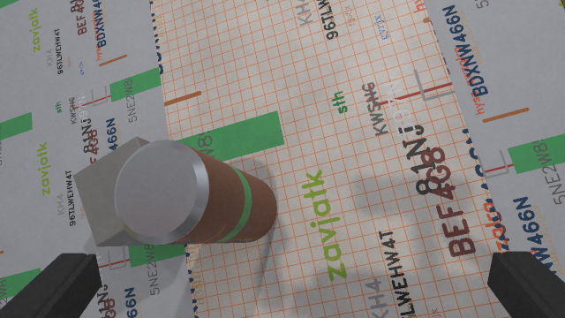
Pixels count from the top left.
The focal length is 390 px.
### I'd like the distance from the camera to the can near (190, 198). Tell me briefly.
It's 187 millimeters away.

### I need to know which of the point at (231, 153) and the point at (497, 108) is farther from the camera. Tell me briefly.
My answer is the point at (231, 153).

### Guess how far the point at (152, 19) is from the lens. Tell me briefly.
I'd say 382 millimeters.

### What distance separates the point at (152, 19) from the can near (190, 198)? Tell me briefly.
That's roughly 262 millimeters.

